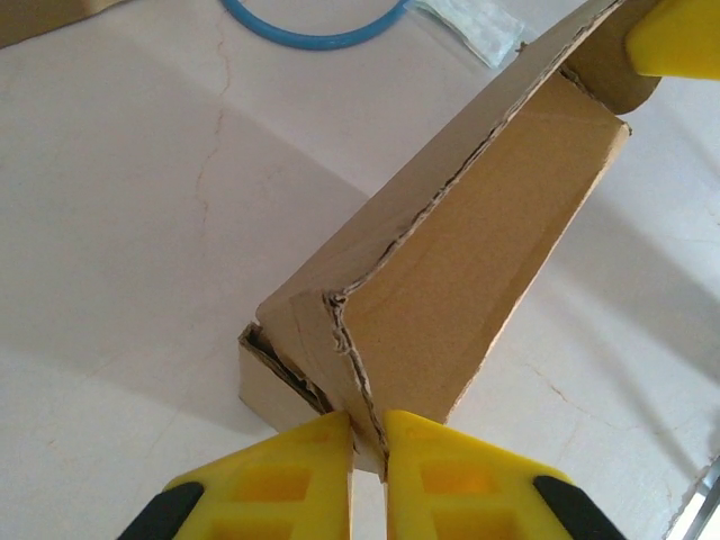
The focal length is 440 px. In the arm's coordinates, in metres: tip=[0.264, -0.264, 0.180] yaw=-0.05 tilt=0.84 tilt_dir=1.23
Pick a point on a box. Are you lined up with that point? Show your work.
Box: pixel (388, 321)
Going straight down, the gripper lands at: (368, 434)
Gap right in the image ≈ 0.007 m
Gap up in the image ≈ 0.026 m
Image right, in the arm's axes = (cos(yaw), sin(yaw)) = (cos(-0.05), sin(-0.05)) = (0.999, -0.050)
Image up, in the arm's axes = (-sin(yaw), cos(yaw)) = (0.050, 0.999)
Move = gap right · image right + gap up · image up = 0.007 · (0.999, -0.050) + 0.026 · (0.050, 0.999) = (0.008, 0.026) m
New position = tip + move = (0.264, -0.264) + (0.008, 0.026) = (0.272, -0.238) m
Length of the move = √(0.008² + 0.026²) = 0.027 m
Lined up (within 0.02 m)? 0.027 ≥ 0.02, so no
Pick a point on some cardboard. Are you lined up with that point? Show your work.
Cardboard: pixel (26, 19)
Going straight down, the gripper lands at: (368, 434)
Gap right in the image ≈ -0.158 m
Gap up in the image ≈ 0.224 m
Image right, in the arm's axes = (cos(yaw), sin(yaw)) = (cos(-0.05), sin(-0.05)) = (0.999, -0.050)
Image up, in the arm's axes = (-sin(yaw), cos(yaw)) = (0.050, 0.999)
Move = gap right · image right + gap up · image up = -0.158 · (0.999, -0.050) + 0.224 · (0.050, 0.999) = (-0.147, 0.232) m
New position = tip + move = (0.264, -0.264) + (-0.147, 0.232) = (0.117, -0.032) m
Length of the move = √((-0.147)² + 0.232²) = 0.275 m
Lined up (within 0.02 m)? 0.275 ≥ 0.02, so no
